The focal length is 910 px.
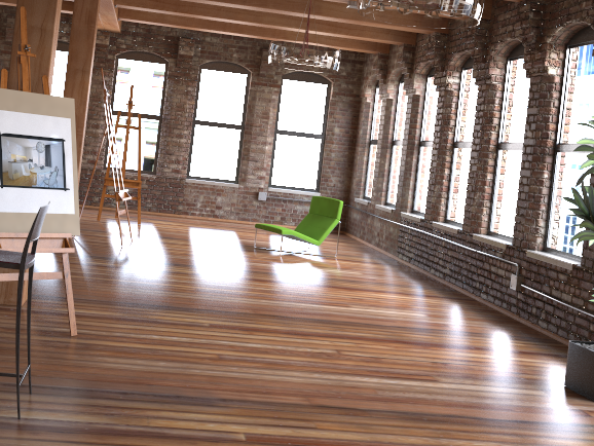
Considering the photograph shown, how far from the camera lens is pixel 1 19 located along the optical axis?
15.3 m

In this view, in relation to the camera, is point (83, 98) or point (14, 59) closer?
point (14, 59)

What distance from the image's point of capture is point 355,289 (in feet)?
32.0

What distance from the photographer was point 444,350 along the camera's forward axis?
277 inches

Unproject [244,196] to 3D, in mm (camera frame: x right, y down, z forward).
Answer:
(-948, -475, 16294)

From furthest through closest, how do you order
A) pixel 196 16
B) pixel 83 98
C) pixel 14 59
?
pixel 196 16 → pixel 83 98 → pixel 14 59

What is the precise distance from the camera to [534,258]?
8670mm

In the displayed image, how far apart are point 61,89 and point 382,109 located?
18.5ft

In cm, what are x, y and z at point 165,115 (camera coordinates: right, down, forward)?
(-232, -190, 1597)

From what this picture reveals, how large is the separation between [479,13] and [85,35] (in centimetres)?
660

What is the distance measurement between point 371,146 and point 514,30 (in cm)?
654

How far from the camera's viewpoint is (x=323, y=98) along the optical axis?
54.3 feet

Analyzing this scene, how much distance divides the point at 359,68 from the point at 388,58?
6.15 feet

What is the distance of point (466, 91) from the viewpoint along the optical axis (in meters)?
11.5

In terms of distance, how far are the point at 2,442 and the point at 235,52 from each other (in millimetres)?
12669

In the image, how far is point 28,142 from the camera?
5920mm

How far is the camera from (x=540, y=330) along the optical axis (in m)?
8.41

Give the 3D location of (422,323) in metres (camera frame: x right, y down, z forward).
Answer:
(1.11, 0.87, 8.14)

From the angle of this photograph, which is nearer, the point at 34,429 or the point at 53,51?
the point at 34,429

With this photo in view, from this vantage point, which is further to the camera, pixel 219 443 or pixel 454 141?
pixel 454 141

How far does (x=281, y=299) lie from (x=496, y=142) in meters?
3.36

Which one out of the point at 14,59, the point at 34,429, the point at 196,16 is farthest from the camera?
the point at 196,16

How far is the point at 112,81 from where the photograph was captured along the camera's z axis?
51.8 ft
